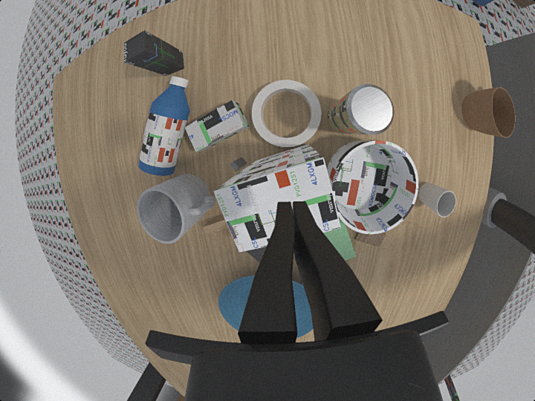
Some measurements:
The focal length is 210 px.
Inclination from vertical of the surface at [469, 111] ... 8 degrees
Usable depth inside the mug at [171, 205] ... 10.0 centimeters
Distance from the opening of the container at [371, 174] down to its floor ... 7.9 centimeters
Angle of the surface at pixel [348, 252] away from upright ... 90 degrees
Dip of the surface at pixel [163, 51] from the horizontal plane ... 90 degrees
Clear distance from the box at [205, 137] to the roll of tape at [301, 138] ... 1.2 centimeters
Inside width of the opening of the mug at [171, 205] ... 8.2 centimeters
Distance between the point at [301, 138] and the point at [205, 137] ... 14.6 centimeters
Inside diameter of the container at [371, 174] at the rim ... 12.2 centimeters
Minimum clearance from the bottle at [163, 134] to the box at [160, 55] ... 2.3 centimeters
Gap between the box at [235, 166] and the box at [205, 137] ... 4.0 centimeters
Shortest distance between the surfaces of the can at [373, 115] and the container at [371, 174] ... 1.2 centimeters
